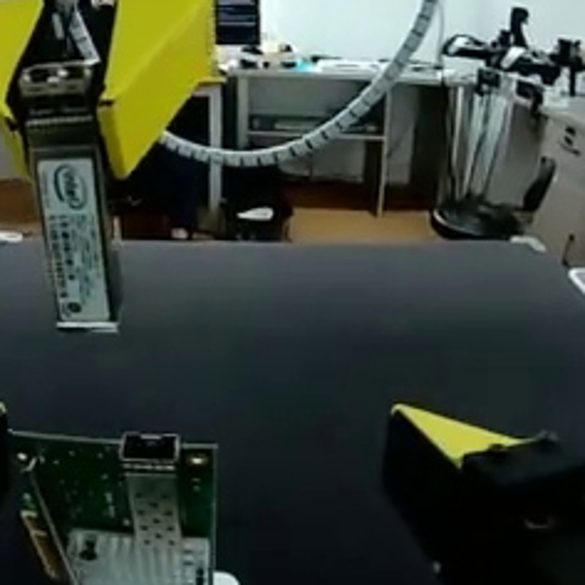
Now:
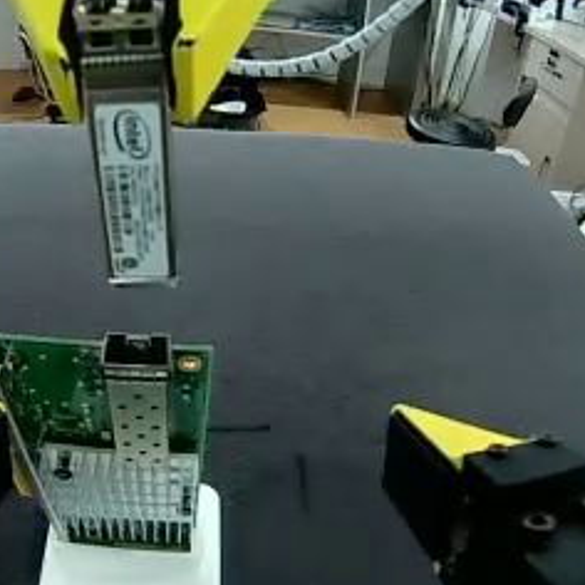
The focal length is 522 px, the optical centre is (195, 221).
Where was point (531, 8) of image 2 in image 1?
[545, 88]
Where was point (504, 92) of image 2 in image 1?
[525, 176]
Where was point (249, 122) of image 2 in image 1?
[276, 230]
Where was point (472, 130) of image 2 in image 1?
[493, 217]
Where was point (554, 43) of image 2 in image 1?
[569, 120]
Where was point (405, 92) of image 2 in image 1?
[429, 188]
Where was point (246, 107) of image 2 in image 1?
[273, 214]
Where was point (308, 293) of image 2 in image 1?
[325, 391]
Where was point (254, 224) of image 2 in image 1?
[273, 328]
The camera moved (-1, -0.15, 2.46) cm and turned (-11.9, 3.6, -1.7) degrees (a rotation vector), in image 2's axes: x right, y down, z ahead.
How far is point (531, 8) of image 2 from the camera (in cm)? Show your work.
In image 1: (545, 88)
Lens distortion: too large to triangulate
Depth ~ 158.9 cm
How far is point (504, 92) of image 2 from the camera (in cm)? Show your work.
In image 1: (525, 176)
Lens distortion: too large to triangulate
Depth ~ 188.4 cm
